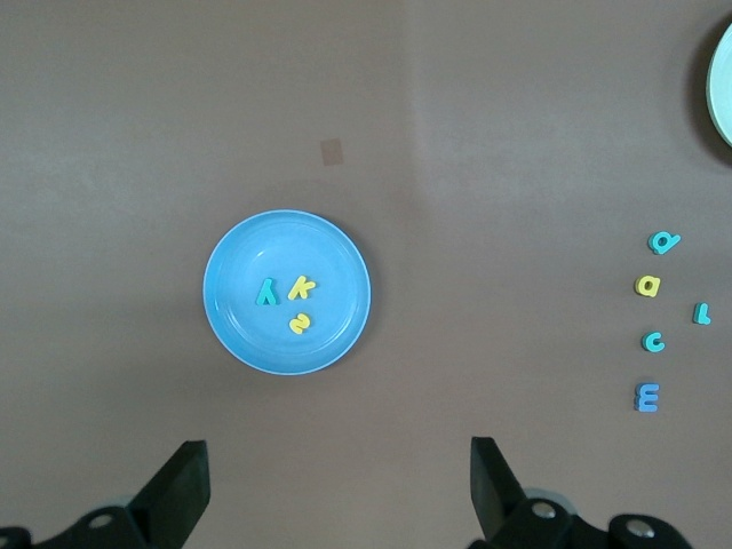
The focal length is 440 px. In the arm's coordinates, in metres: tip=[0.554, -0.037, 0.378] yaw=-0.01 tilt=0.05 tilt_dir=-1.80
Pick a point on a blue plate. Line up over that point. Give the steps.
Blue plate: pixel (286, 336)
Spot straight below the gripper: (364, 289)
Gap right in the image ≈ -0.098 m
Gap up in the image ≈ -0.058 m
Image right, in the arm's axes = (cos(yaw), sin(yaw)) = (cos(-0.01), sin(-0.01)) = (1.000, -0.010)
Image up, in the arm's axes = (-sin(yaw), cos(yaw)) = (0.010, 1.000)
Move = gap right · image right + gap up · image up = -0.098 · (1.000, -0.010) + (-0.058) · (0.010, 1.000) = (-0.099, -0.057) m
New position = tip + move = (0.554, -0.037) + (-0.099, -0.057) = (0.455, -0.094) m
Distance to move = √((-0.099)² + (-0.057)²) = 0.114 m
Lined up before the move (within 0.02 m)? 0.114 ≥ 0.02, so no
